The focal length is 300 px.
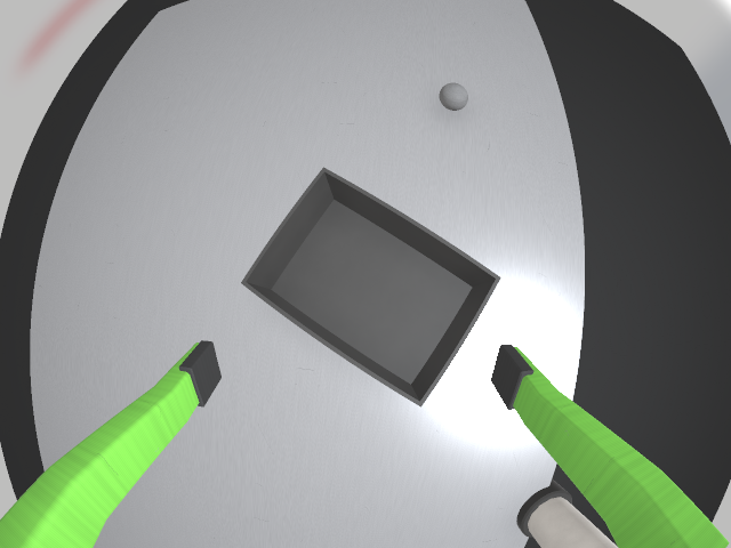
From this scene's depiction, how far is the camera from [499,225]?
1.164 feet

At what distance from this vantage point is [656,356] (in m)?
1.16

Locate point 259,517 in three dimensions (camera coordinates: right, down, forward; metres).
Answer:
(-0.151, 0.349, 0.304)

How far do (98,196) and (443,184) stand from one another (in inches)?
24.31

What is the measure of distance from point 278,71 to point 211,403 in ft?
1.74

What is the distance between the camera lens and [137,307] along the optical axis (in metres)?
0.36

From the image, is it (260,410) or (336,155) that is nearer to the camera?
(260,410)

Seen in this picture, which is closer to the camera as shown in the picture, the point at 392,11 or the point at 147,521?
the point at 147,521

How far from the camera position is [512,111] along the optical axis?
0.38 m

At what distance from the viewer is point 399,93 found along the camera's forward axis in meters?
0.39

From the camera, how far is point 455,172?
36.8 centimetres

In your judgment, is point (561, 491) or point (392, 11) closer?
point (561, 491)

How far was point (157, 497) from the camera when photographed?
0.31 meters

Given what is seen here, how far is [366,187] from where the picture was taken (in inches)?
14.51

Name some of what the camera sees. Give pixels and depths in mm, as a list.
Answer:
- bin (371, 284): 346 mm
- ball (454, 96): 347 mm

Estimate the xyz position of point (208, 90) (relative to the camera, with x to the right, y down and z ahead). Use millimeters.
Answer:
(-285, -333, 413)

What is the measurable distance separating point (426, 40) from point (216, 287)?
539 millimetres

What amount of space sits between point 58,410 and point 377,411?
0.67 meters
